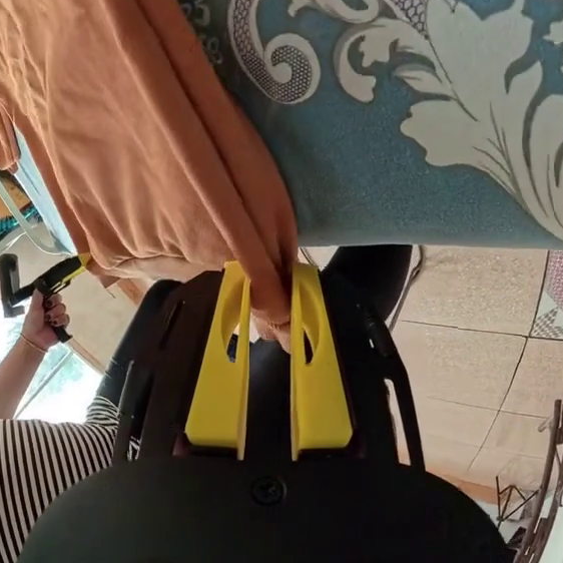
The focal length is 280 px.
pixel (288, 110) camera range: 14.2 centimetres.
pixel (396, 238) depth from viewpoint: 16.1 centimetres.
further back: pixel (321, 381) or pixel (385, 100): Pixel (385, 100).
farther from camera (pixel (394, 84) vs pixel (335, 396)): Pixel (394, 84).
distance camera to pixel (220, 34): 12.4 centimetres.
true distance pixel (220, 34) to pixel (385, 100): 10.3 centimetres.
